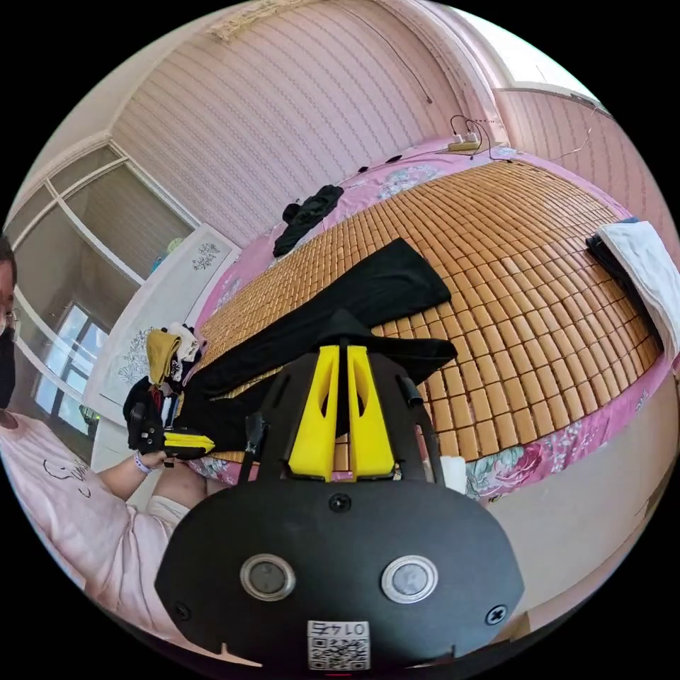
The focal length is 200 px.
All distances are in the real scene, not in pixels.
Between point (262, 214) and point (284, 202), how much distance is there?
243 millimetres

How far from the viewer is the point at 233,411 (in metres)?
0.420

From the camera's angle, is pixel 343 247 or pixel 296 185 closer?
pixel 343 247

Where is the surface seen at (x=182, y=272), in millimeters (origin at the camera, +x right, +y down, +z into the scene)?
(-1235, -580, 1188)

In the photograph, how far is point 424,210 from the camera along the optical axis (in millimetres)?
444

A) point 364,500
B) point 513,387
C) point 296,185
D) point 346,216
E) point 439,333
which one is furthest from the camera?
point 296,185

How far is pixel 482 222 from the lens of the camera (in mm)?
314

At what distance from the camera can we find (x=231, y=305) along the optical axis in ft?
3.060

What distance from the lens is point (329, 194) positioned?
0.951 meters

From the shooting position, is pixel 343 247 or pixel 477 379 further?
pixel 343 247

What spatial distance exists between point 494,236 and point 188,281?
1779mm

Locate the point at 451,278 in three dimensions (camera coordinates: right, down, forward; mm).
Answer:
(187, -116, 293)

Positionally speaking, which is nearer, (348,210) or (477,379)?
(477,379)

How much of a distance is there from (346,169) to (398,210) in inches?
48.86

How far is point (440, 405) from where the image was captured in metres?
0.216

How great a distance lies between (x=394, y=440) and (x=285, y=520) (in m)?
0.044

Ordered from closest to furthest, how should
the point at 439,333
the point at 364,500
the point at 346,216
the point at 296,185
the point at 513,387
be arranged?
the point at 364,500
the point at 513,387
the point at 439,333
the point at 346,216
the point at 296,185

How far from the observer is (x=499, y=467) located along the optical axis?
0.490 ft

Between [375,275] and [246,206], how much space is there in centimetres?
178.4

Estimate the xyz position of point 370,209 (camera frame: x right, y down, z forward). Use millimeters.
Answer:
(109, -503, 620)

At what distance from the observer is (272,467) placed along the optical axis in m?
0.056

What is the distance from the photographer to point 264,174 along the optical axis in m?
1.211

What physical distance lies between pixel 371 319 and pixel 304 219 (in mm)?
813
